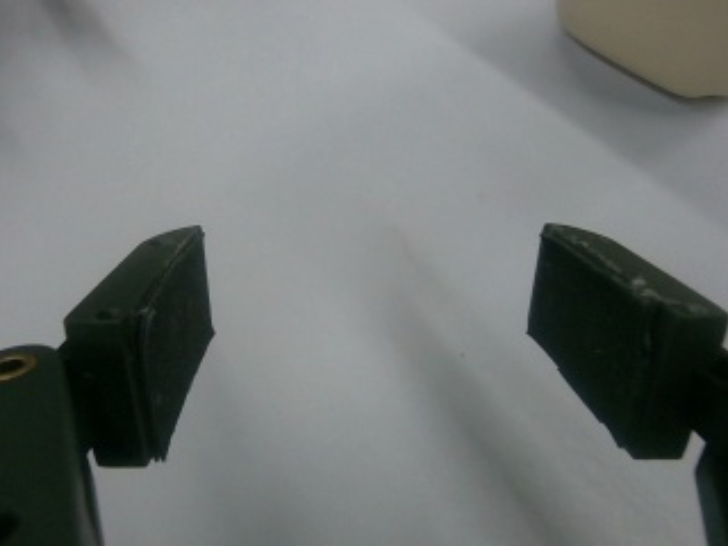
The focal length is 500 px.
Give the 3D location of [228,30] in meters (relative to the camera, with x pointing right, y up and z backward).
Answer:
(-0.070, 0.125, -0.251)

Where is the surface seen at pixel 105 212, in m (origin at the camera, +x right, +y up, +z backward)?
(-0.113, 0.026, -0.209)

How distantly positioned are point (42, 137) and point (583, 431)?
269 millimetres

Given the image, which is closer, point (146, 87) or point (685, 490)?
point (685, 490)

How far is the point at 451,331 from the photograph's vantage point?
160 millimetres

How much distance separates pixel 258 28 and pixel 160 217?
115 millimetres

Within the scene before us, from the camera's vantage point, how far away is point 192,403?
16.3 cm

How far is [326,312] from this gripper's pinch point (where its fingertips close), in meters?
0.060

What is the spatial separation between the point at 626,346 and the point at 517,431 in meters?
0.072

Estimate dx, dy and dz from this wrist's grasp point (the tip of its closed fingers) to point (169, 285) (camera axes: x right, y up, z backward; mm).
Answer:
(-34, 4, 33)

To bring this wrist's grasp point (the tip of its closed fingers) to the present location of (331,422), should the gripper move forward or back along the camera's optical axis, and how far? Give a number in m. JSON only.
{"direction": "forward", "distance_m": 0.040}

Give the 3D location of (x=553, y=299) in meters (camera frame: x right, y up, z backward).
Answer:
(0.037, -0.005, -0.098)

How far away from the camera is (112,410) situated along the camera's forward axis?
71mm

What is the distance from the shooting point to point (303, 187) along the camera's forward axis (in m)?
0.196

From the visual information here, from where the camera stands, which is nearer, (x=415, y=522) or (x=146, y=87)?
(x=415, y=522)

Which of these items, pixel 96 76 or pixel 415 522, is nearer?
pixel 415 522

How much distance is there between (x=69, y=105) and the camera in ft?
0.808

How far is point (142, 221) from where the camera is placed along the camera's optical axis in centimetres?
20.3

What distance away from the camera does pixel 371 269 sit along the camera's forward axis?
17.5 cm

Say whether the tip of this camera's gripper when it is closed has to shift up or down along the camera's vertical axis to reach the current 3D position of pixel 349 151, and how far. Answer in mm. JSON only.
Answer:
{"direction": "up", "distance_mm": 56}

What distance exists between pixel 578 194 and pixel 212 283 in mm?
135

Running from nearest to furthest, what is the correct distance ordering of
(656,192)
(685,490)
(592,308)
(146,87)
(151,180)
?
(592,308)
(685,490)
(656,192)
(151,180)
(146,87)

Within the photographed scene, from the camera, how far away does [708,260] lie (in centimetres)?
15.6

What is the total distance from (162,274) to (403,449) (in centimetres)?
9.5

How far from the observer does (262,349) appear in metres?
0.168

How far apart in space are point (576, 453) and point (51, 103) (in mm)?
286

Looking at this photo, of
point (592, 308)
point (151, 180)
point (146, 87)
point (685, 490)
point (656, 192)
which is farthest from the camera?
point (146, 87)
